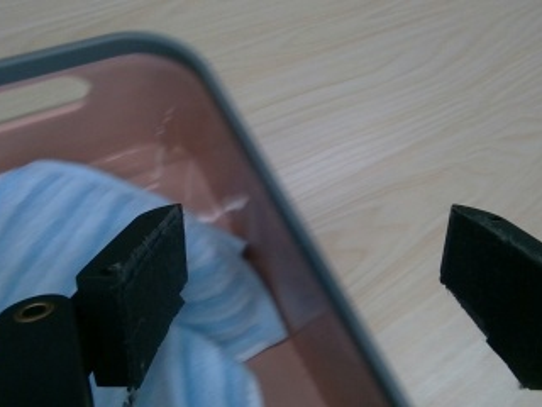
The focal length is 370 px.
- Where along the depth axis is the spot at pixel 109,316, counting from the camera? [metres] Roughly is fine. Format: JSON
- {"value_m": 0.07}
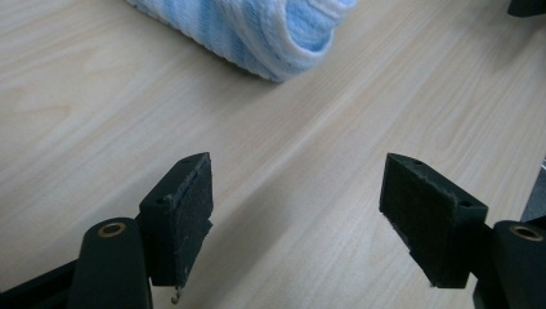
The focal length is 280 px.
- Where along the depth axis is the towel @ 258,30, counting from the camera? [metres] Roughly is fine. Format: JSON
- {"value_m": 0.11}
